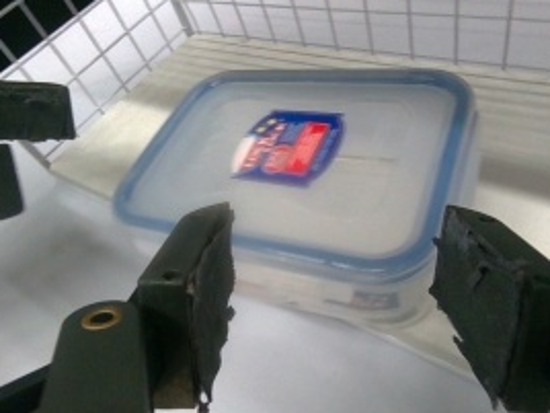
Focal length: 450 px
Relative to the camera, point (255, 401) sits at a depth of 17.4 centimeters.
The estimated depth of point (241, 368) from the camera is 18.4 centimeters.
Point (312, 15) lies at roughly 32.4 centimeters from the camera.
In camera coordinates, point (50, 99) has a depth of 19.0 centimeters.
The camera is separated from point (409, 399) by 15.7 centimeters.
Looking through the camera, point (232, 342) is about 19.3 centimeters away.
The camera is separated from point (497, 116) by 21.3 centimeters.
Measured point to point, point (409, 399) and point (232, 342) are 7.7 centimeters apart.
